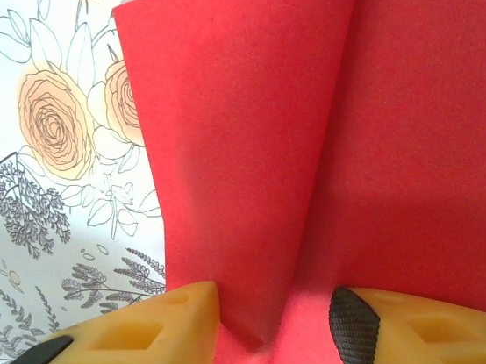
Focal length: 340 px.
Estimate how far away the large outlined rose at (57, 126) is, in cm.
11.4
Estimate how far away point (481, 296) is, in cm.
7.3
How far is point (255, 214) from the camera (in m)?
0.084
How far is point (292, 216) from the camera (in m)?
0.083
